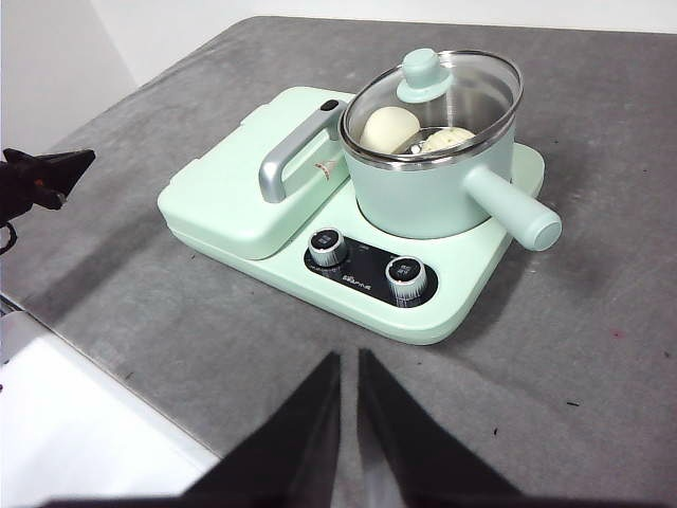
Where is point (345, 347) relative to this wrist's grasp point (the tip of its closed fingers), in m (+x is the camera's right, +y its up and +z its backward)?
(-0.002, -0.058, -0.317)

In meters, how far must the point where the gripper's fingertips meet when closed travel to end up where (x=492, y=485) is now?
0.058

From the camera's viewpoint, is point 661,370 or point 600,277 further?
point 600,277

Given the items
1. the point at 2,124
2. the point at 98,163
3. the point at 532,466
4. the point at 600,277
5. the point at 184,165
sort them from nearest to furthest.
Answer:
the point at 532,466 → the point at 600,277 → the point at 184,165 → the point at 98,163 → the point at 2,124

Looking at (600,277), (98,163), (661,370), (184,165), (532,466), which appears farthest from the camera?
(98,163)

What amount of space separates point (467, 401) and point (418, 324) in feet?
0.243

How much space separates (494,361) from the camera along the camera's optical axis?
1.314 feet

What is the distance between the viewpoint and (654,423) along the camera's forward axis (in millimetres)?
342

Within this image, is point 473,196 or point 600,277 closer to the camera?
point 473,196

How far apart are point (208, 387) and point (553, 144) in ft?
1.546

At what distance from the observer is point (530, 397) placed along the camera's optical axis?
375 millimetres

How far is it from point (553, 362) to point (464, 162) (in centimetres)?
17.8

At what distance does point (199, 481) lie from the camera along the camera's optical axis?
0.231 ft

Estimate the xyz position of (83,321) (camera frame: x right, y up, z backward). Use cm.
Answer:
(-29.6, -7.7, -53.8)

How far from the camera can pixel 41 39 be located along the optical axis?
1.318m

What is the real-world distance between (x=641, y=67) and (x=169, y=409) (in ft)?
2.323

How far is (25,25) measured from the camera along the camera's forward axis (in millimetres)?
1274

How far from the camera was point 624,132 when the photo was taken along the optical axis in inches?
22.01

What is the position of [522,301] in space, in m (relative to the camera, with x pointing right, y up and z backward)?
(0.159, -0.044, -0.435)

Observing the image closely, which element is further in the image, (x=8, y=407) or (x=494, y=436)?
(x=8, y=407)

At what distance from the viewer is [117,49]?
4.954 ft

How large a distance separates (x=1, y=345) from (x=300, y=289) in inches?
14.44

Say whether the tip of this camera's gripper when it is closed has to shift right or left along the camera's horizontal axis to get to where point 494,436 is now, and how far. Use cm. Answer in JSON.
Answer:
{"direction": "right", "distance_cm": 11.0}

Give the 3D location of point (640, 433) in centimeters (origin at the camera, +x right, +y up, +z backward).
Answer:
(20.8, -12.9, -34.0)

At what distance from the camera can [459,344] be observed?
1.372 feet

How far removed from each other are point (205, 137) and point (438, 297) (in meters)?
0.531

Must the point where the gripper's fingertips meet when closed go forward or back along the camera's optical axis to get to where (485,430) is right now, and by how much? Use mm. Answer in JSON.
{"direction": "forward", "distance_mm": 241}
